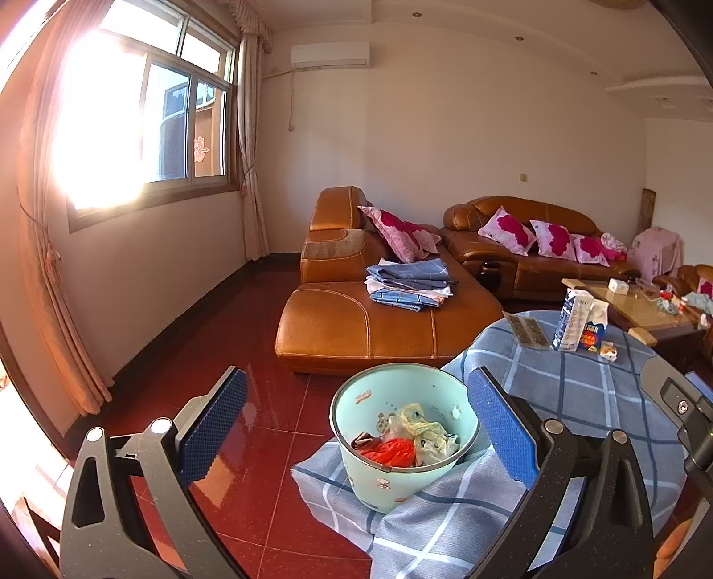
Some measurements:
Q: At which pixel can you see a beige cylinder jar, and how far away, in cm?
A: no beige cylinder jar visible
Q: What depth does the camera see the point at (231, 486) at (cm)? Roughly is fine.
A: 70 centimetres
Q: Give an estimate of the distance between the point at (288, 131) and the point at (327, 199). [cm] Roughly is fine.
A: 137 centimetres
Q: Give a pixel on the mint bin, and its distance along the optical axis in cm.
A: (392, 472), 27 centimetres
